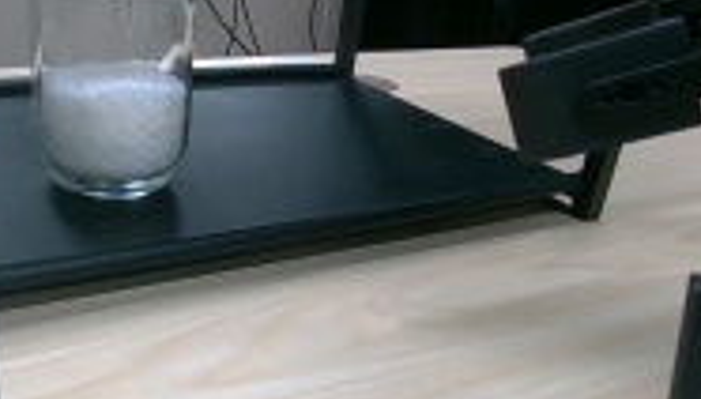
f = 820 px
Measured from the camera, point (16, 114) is 0.378 m away.
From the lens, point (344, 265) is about 0.301 m away.
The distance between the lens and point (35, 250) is 0.259 m.
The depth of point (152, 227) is 0.287 m.
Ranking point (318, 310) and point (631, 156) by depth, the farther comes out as point (631, 156).
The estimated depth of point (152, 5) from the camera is 0.275 m.
